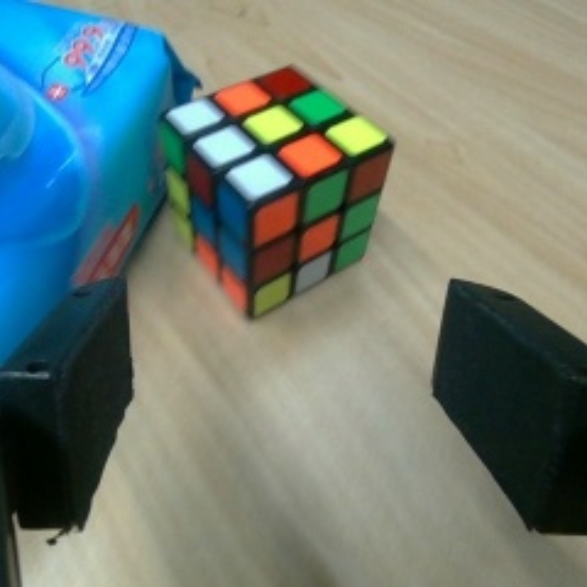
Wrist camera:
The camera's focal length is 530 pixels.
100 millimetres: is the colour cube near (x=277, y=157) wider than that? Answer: Nope.
